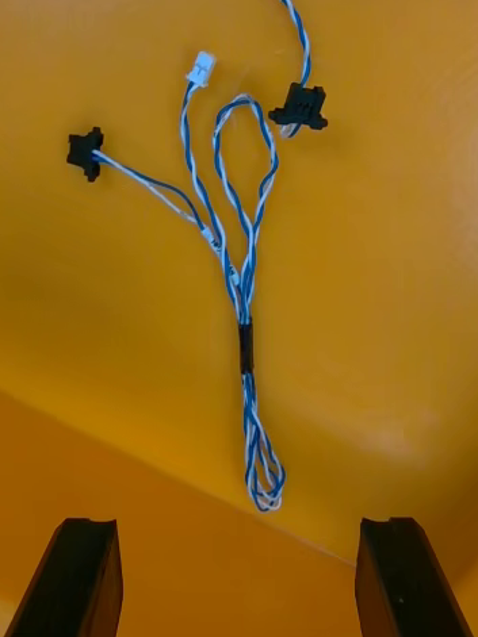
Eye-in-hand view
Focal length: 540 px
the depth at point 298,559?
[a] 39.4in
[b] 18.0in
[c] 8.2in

[c]

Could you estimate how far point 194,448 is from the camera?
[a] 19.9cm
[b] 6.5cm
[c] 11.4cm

[a]

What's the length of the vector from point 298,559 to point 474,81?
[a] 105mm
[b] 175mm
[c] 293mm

[b]

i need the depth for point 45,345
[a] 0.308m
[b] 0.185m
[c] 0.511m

[b]

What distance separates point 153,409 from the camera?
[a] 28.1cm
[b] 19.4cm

[b]

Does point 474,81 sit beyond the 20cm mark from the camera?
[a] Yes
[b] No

[b]

